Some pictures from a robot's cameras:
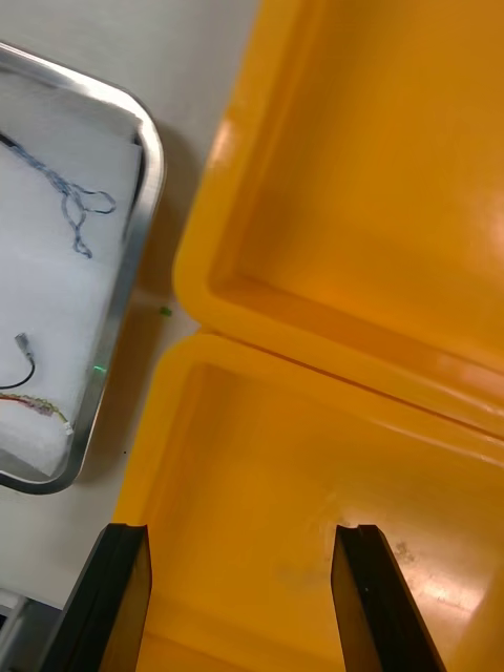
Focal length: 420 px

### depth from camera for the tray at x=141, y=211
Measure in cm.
22.3

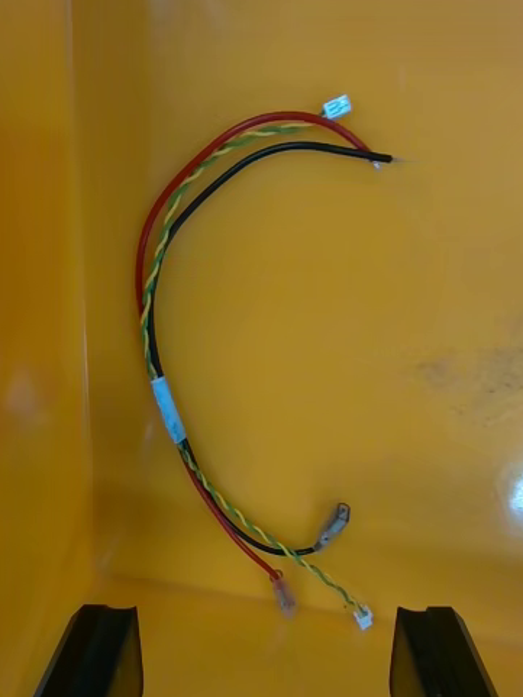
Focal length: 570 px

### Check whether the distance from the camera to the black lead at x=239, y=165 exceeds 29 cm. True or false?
false

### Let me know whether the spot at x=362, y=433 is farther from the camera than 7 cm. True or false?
true

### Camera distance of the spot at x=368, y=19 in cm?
12.7

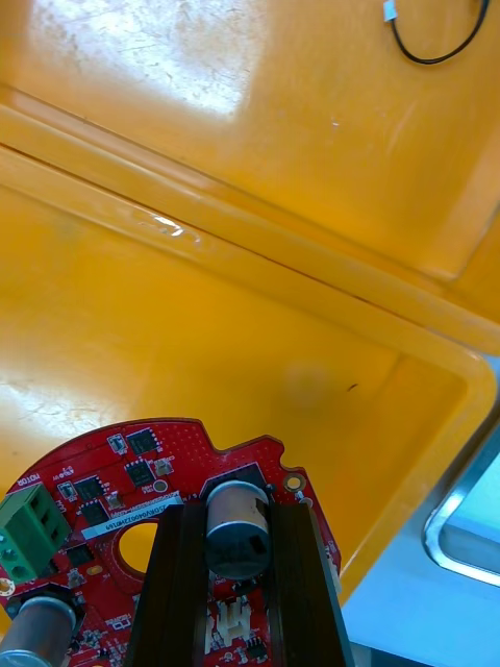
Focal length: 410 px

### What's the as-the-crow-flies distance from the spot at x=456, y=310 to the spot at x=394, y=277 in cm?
3.4

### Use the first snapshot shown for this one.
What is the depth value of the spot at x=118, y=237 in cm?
24.9

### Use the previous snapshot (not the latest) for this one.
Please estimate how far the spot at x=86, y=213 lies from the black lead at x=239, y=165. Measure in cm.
4.5

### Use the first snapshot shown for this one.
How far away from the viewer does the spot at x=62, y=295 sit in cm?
26.3

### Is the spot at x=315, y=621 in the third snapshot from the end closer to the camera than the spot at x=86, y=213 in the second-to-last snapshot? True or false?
false

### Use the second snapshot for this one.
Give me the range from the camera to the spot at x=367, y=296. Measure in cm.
15.6

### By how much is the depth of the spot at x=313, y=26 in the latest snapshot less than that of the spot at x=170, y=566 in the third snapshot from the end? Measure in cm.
11.4

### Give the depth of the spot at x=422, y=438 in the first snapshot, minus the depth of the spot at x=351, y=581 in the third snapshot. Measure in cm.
-4.1

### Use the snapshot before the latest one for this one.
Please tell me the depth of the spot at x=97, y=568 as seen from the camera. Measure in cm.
21.4

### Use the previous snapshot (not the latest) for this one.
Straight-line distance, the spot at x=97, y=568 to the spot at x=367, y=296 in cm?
14.4

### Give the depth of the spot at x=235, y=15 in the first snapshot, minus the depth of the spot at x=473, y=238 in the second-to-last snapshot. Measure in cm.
7.6

